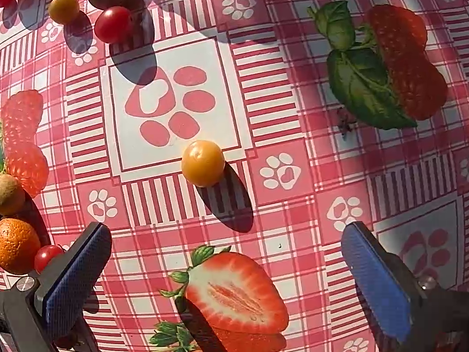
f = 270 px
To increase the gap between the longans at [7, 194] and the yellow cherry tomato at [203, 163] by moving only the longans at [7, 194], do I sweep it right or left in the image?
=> left
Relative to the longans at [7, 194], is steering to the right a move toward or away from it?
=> away from
